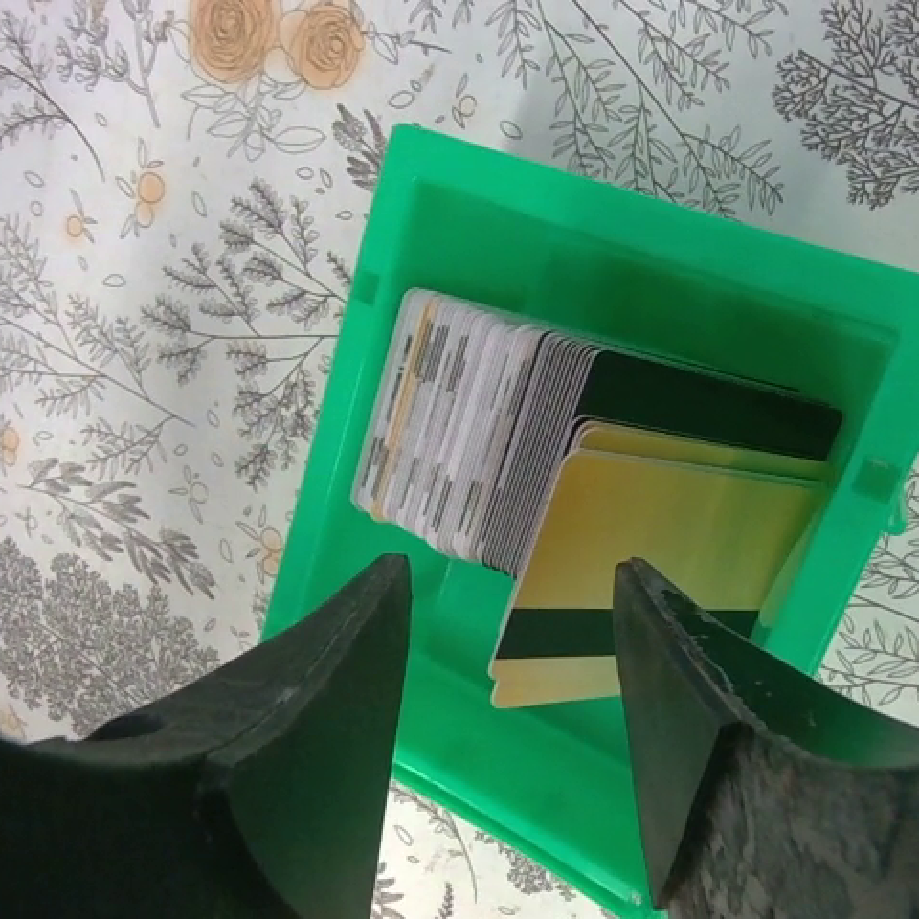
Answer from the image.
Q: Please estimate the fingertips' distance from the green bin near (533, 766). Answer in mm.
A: I estimate 122 mm.
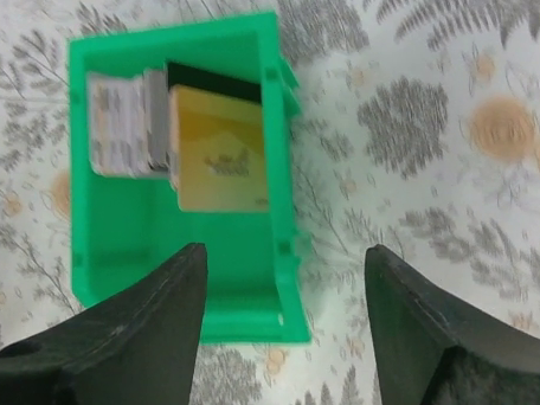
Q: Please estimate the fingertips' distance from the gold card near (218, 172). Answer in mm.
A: I estimate 149 mm.
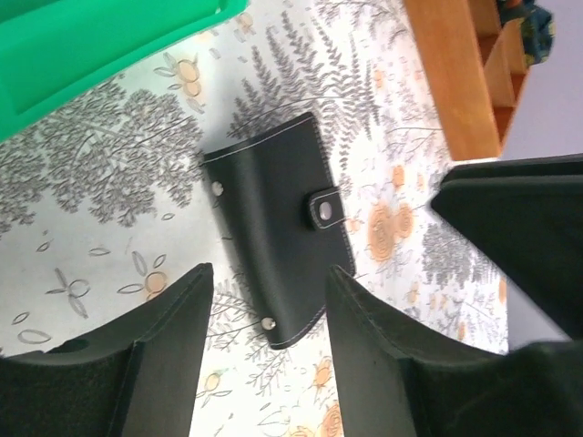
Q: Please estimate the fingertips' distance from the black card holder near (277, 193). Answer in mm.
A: I estimate 57 mm.
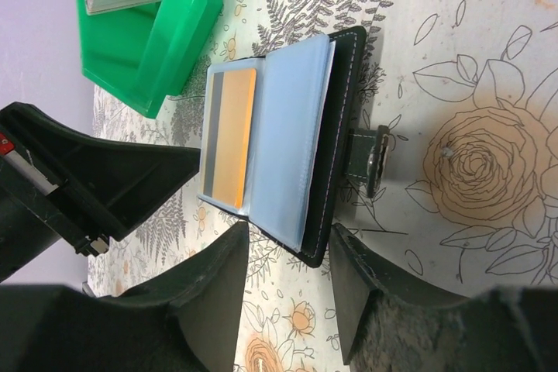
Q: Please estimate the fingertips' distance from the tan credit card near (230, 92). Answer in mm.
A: I estimate 103 mm.
